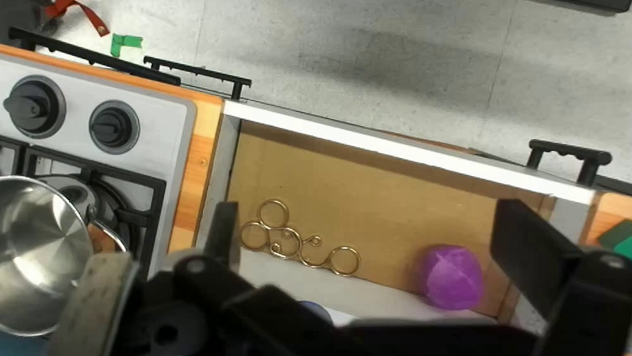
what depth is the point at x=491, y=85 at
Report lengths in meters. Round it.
0.94 m.
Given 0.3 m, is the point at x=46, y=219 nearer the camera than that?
No.
